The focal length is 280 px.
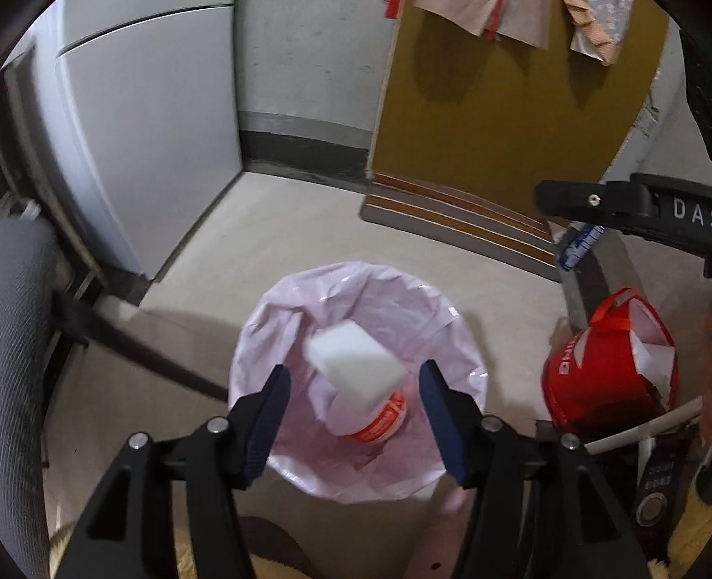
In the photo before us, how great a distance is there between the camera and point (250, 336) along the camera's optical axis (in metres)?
0.28

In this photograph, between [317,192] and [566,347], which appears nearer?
[566,347]

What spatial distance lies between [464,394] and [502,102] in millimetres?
819

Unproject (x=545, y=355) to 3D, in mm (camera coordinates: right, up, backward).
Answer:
(520, -173, -634)

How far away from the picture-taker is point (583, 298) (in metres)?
0.79

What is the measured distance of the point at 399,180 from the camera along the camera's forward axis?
36.63 inches

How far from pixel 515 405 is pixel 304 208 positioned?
0.78m

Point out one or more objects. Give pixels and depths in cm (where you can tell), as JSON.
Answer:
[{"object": "grey fridge", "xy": [148, 152], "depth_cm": 42.9}, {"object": "white block", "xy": [355, 363], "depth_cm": 30.7}, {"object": "red bag", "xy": [598, 387]}, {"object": "orange label", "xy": [385, 423], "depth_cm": 39.7}, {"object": "pink liner", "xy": [263, 331], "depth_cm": 29.1}]

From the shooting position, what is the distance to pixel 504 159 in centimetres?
72.2

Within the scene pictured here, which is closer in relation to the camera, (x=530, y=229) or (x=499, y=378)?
(x=499, y=378)

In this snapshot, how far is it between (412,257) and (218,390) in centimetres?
59.6

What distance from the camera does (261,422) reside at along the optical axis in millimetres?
81

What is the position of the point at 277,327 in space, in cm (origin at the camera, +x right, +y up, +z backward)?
(-8.9, -4.2, -30.9)

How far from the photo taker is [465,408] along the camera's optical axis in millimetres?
83

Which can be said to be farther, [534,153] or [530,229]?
[530,229]

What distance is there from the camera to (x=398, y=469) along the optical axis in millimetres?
263

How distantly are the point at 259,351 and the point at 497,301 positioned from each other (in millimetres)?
653

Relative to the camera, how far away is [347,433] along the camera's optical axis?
38.6 cm
